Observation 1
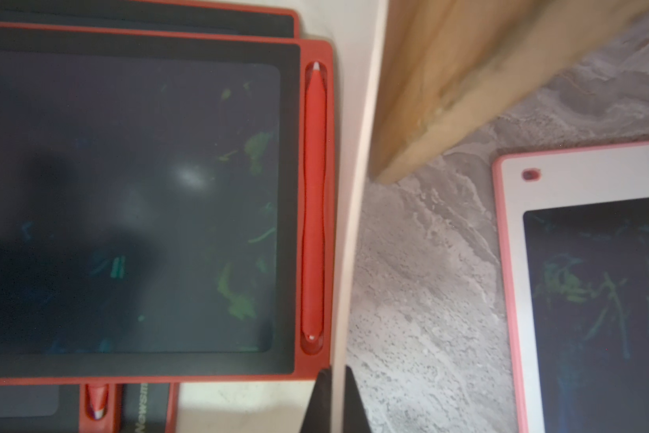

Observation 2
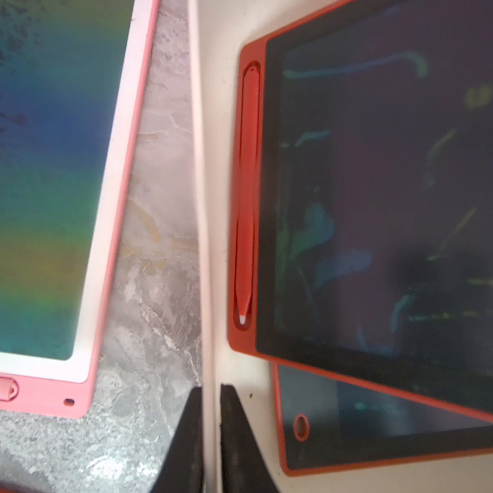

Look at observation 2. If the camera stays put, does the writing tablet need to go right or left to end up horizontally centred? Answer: left
